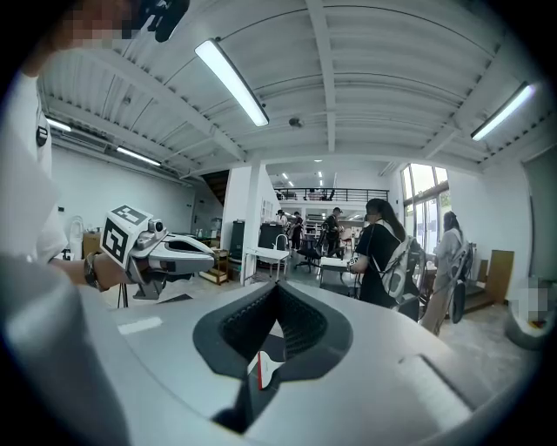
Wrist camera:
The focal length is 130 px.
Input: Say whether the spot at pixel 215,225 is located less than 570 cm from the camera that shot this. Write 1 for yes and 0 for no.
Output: 1
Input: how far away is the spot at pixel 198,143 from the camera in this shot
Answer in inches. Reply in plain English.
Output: The depth of the spot at pixel 198,143 is 82.7 in.
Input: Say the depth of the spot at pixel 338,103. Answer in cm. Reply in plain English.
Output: The camera sees the spot at pixel 338,103 at a depth of 130.5 cm.
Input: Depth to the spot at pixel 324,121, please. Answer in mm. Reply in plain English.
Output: The spot at pixel 324,121 is at a depth of 1694 mm.
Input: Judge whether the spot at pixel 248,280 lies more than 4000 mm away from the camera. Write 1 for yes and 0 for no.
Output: 0
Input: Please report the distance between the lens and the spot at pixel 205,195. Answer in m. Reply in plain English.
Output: Along the camera's viewing axis, the spot at pixel 205,195 is 4.825 m out.
